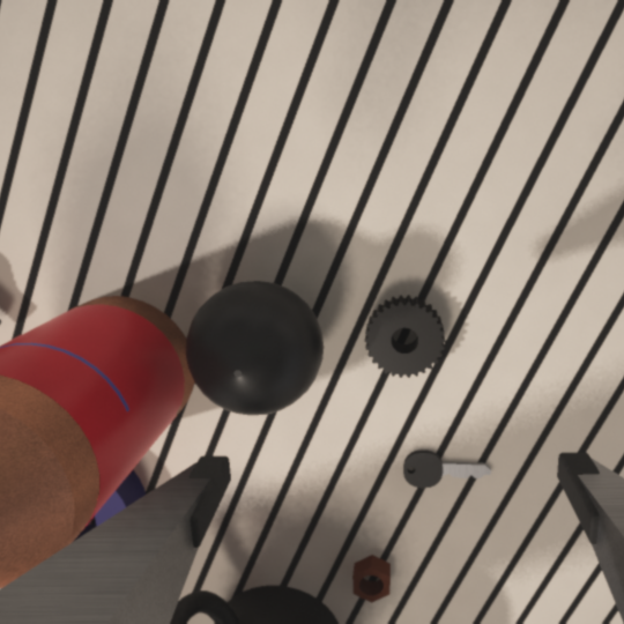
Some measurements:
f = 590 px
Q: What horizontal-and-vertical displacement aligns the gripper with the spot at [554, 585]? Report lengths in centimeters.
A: You'd go 8.7 centimeters right and 14.2 centimeters down.
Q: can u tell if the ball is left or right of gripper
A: Easy: left.
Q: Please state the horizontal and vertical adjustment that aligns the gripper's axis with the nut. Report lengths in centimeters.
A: Translate 1.1 centimeters left and 14.2 centimeters down.
